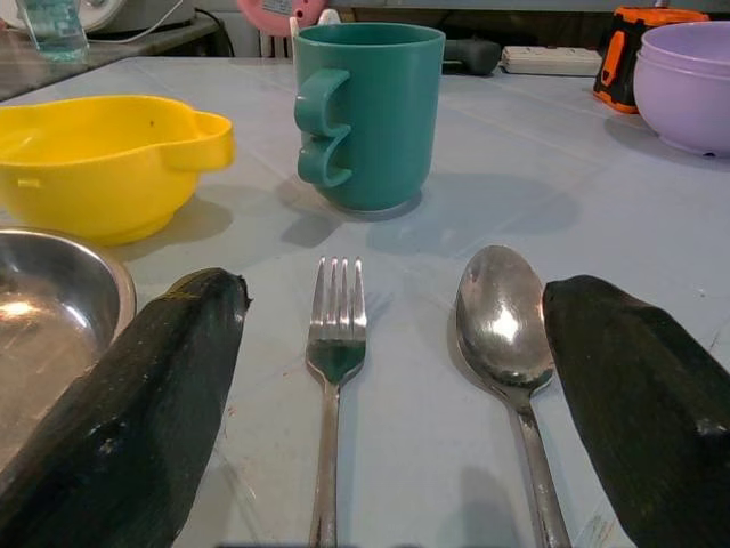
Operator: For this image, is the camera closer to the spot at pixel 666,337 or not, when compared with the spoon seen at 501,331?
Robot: yes
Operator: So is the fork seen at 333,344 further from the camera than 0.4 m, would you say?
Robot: no
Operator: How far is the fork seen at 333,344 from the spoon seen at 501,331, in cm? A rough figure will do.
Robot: Straight line: 6 cm.
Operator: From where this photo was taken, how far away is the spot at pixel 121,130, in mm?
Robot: Approximately 283 mm.
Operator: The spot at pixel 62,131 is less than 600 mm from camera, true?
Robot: yes
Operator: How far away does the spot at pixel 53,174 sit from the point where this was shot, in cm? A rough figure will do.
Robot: The depth is 19 cm.
